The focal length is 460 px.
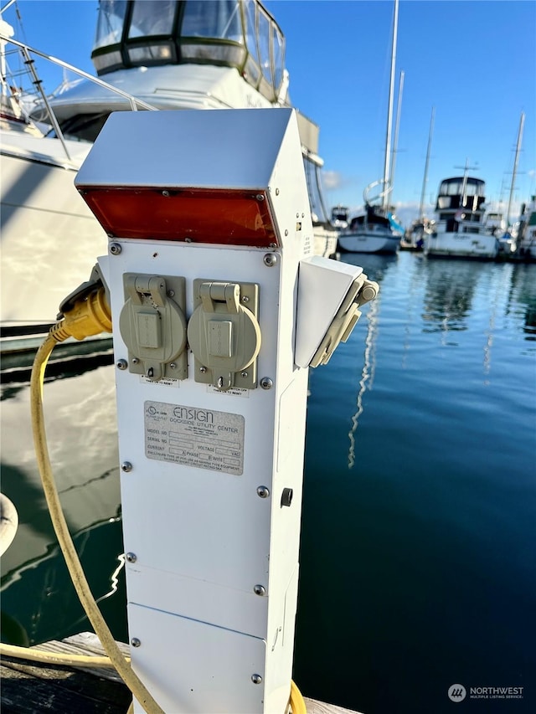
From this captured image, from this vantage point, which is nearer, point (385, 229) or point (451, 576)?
point (451, 576)

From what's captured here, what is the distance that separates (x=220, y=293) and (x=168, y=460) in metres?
0.42

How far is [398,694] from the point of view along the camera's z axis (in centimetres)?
203

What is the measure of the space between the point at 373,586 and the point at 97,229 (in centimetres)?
430

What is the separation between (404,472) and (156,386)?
3158 millimetres

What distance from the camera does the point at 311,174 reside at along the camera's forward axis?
13.8 metres

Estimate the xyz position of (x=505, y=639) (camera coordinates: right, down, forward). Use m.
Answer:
(1.18, 1.41, 2.28)

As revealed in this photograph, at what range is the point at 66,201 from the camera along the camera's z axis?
4.55 metres

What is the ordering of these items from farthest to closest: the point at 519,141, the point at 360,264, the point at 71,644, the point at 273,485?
the point at 519,141
the point at 360,264
the point at 71,644
the point at 273,485

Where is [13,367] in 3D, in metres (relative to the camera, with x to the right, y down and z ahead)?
(-2.71, 0.12, 4.88)

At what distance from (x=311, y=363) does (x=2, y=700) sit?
1.44m

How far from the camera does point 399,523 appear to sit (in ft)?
10.2

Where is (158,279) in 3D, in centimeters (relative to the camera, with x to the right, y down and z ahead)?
(-22, -16, 91)

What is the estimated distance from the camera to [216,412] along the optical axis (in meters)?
0.99

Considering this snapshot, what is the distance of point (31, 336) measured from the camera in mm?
4832

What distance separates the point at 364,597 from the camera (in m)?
2.51

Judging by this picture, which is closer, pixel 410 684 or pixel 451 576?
pixel 410 684

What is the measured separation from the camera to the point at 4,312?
4.58 meters

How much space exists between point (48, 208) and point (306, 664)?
436 centimetres

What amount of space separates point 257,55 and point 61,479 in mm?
7775

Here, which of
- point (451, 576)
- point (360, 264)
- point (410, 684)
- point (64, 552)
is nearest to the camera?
point (64, 552)

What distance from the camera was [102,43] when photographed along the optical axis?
26.4 ft

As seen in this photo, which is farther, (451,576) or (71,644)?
(451,576)
